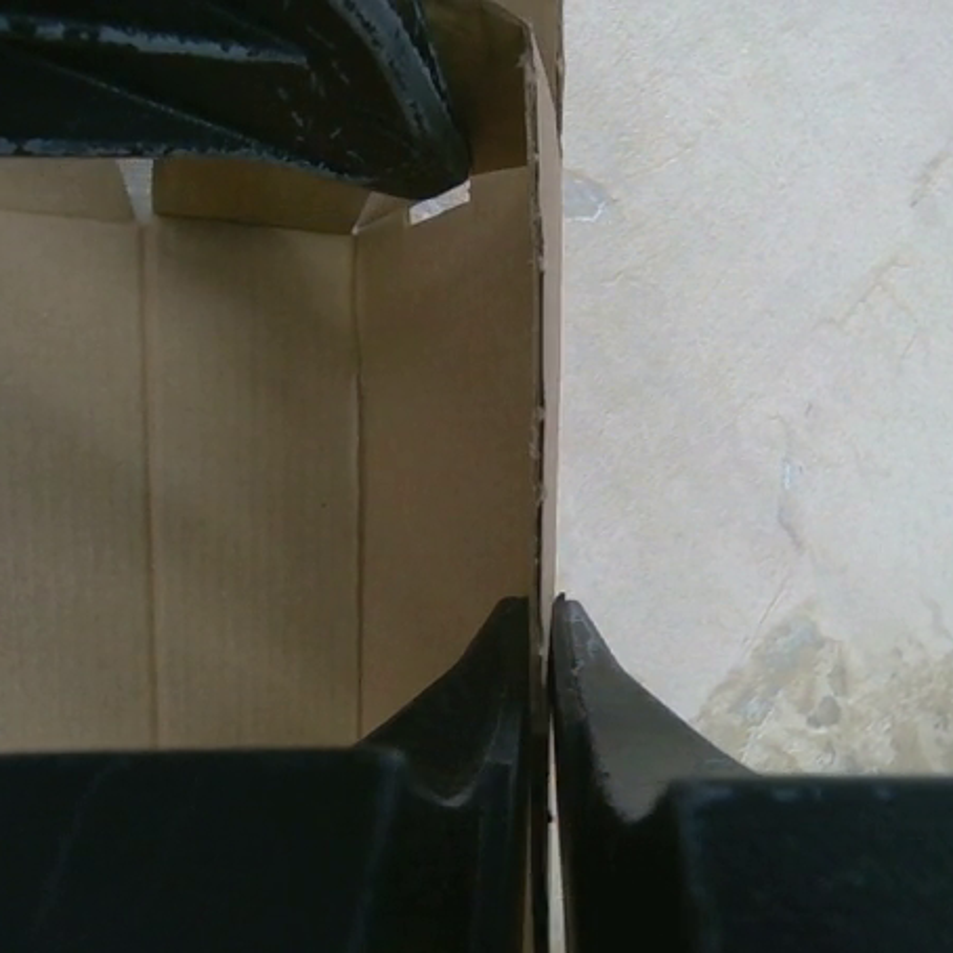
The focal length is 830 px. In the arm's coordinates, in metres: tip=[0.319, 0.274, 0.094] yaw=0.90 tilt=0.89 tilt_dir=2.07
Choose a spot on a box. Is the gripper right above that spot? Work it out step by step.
Box: pixel (202, 462)
Where the gripper would land: (442, 575)
Offset right in the image ≈ -0.052 m
Offset up in the image ≈ 0.027 m
Image right, in the arm's axes = (cos(yaw), sin(yaw)) = (cos(0.90), sin(0.90)) = (0.622, 0.783)
Image up, in the arm's axes = (-sin(yaw), cos(yaw)) = (-0.783, 0.622)
Move = offset right · image right + offset up · image up = -0.052 · (0.622, 0.783) + 0.027 · (-0.783, 0.622) = (-0.053, -0.024) m
New position = tip + move = (0.319, 0.274) + (-0.053, -0.024) = (0.266, 0.250) m
Length of the move = √((-0.053)² + (-0.024)²) = 0.058 m
Lined up (within 0.02 m)? 0.058 ≥ 0.02, so no
